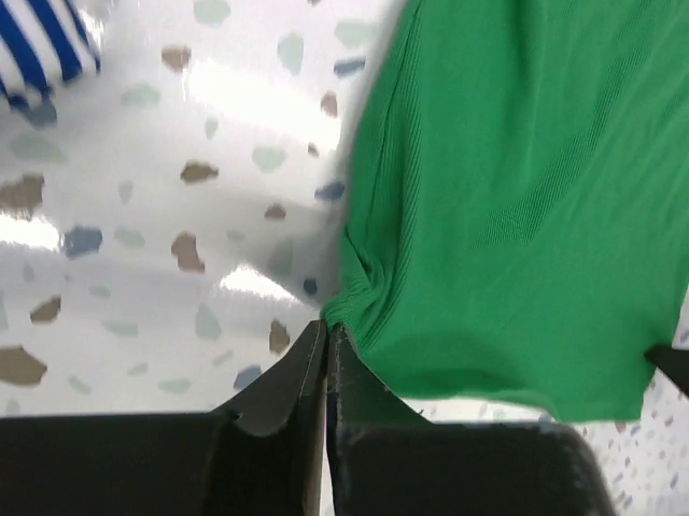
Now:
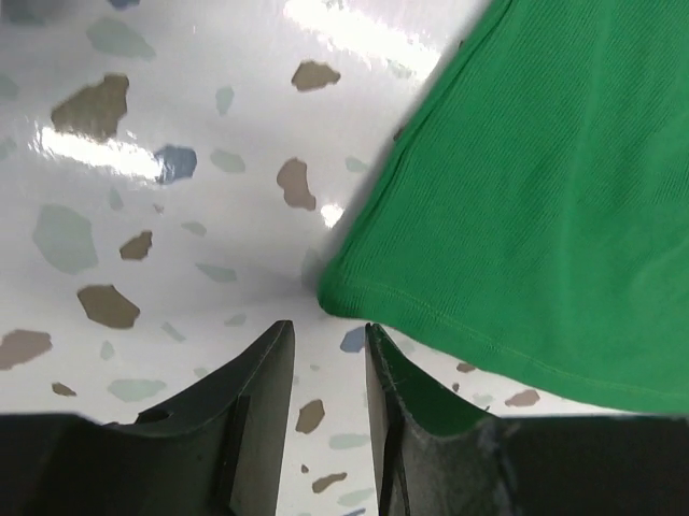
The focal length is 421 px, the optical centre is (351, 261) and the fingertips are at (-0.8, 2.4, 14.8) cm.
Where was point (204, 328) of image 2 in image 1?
[108, 379]
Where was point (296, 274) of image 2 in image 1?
[191, 325]
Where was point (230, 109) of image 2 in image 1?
[131, 198]
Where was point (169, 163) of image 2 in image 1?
[78, 242]
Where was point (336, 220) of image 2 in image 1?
[223, 279]
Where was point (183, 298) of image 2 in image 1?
[89, 353]
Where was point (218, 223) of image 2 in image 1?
[121, 286]
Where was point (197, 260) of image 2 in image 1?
[102, 318]
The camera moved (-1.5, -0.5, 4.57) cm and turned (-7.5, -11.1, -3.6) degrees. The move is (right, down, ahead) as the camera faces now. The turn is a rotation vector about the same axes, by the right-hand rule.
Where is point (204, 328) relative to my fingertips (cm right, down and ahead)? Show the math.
Same point in image 1: (108, 379)
Lens distortion: small
With the camera's turn undone = (108, 379) rotated by (7.5, 11.1, 3.6) degrees = (207, 303)
Disparity in y = 303 − 328 = -25 px
Pixels from centre = 303 − 261 = 42 px
Depth = (focal length × move down − pixels from centre × move ahead) / disparity = (421 × (-0.5) − 42 × 4.57) / (-25) = (-210.5 − 191.94) / (-25) = -402.44 / (-25) = 16.1 cm
Right of the camera = (x − centre x) × depth / focal length = (204 − 351) × 16.1 / 421 = -5.6 cm
Down from the camera = (y − centre y) × depth / focal length = (328 − 261) × 16.1 / 421 = 2.6 cm
Offset = (right, down, depth) − fingertips = (-5.6, 2.6, 16.1) − (-0.8, 2.4, 14.8) = (-4.8, 0.2, 1.3) cm
Between the fingers? maybe
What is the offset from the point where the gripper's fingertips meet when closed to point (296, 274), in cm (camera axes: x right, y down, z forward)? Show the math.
Same point in image 1: (191, 325)
Lens distortion: small
With the camera's turn undone = (191, 325) rotated by (7.5, 11.1, 3.6) degrees = (278, 260)
Disparity in x = 278 − 296 = -18 px
Pixels from centre = 278 − 351 = -73 px
Depth = (focal length × move right − pixels from centre × move ahead) / disparity = (421 × (-1.5) − (-73) × 4.57) / (-18) = (-631.5 − (-333.61)) / (-18) = -297.89 / (-18) = 16.5 cm
Right of the camera = (x − centre x) × depth / focal length = (296 − 351) × 16.5 / 421 = -2.2 cm
Down from the camera = (y − centre y) × depth / focal length = (274 − 261) × 16.5 / 421 = 0.5 cm
Offset = (right, down, depth) − fingertips = (-2.2, 0.5, 16.5) − (-0.8, 2.4, 14.8) = (-1.4, -1.9, 1.7) cm
Between the fingers? no
